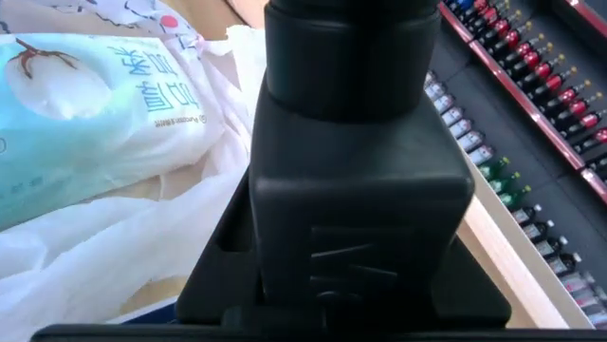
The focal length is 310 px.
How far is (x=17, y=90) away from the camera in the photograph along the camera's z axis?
0.467ft

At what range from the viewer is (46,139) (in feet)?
0.500

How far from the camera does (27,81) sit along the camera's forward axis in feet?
0.480

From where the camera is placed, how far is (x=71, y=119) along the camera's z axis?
0.163 metres

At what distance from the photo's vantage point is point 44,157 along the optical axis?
152 millimetres
